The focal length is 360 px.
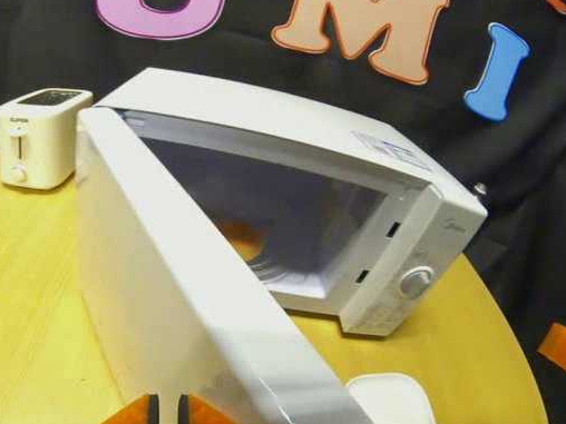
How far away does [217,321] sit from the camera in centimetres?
12.8

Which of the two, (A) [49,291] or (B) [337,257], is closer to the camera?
(A) [49,291]

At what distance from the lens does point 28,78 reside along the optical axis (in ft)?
1.986

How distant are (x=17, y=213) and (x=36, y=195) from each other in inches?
2.71

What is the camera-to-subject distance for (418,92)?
711 millimetres

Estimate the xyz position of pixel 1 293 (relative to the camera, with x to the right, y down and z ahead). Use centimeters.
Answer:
(-32.0, 10.3, 30.6)

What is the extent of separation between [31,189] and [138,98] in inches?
14.54

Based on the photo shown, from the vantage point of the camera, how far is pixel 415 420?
1.136ft

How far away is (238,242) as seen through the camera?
45.5 cm

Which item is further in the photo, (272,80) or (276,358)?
(272,80)

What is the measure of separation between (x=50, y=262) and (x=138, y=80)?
0.292 metres

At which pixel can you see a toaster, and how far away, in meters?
(40,137), 0.460 meters

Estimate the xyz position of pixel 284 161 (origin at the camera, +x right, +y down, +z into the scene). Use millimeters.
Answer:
(3, -52, 324)

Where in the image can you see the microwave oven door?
(215, 323)

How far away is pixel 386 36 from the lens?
2.065 feet

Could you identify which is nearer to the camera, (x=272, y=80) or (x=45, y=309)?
(x=45, y=309)

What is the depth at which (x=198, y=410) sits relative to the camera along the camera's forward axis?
0.364ft

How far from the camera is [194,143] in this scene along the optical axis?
30.1 centimetres

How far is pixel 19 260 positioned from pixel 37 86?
52.8 centimetres
